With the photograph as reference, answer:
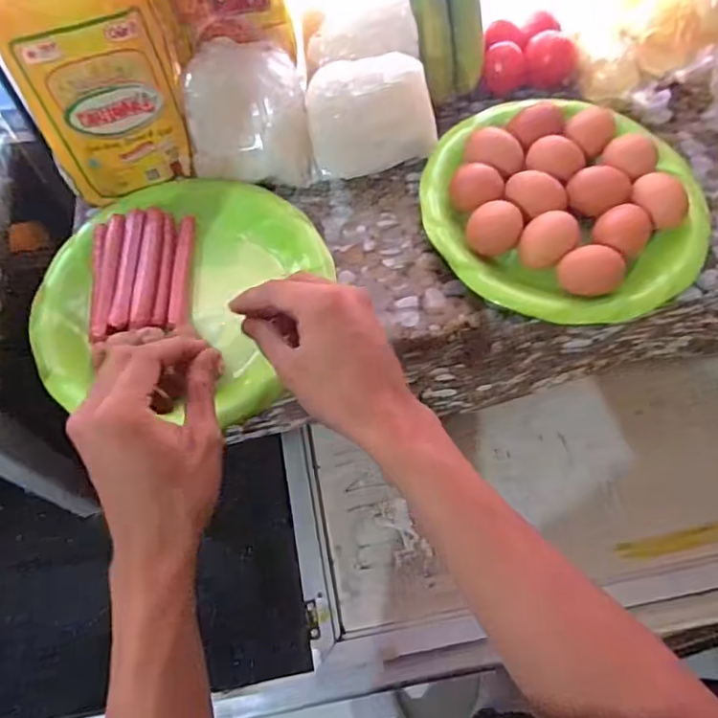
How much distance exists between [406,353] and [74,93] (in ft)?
1.098

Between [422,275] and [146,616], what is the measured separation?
1.089ft

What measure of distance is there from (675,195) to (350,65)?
0.296m

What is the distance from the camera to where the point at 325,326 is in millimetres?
349

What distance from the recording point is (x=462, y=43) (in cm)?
55.3

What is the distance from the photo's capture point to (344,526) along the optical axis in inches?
24.20

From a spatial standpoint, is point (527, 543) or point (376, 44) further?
point (376, 44)

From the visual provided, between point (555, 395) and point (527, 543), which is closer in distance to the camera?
point (527, 543)

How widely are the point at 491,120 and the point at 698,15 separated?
0.206 meters

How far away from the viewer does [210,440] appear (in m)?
0.337

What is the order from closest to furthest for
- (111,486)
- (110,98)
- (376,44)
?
(111,486), (110,98), (376,44)

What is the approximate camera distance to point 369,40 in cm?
50.6

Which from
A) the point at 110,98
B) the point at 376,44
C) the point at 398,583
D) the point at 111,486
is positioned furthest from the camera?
the point at 398,583

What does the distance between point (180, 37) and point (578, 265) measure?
0.379m

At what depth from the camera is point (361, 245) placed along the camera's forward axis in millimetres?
515

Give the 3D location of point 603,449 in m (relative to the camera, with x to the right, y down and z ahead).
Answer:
(0.282, 0.104, 0.661)

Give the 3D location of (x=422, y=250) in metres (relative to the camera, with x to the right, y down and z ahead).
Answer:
(0.057, -0.096, 0.510)

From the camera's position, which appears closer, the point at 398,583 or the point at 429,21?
the point at 429,21

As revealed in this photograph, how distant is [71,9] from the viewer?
1.351ft

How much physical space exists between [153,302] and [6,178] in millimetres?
266

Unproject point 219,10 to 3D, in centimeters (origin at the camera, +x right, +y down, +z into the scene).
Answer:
(-11.4, -28.5, 46.9)

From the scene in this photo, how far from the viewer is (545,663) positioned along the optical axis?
31.4 centimetres

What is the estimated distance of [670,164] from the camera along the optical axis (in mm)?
521
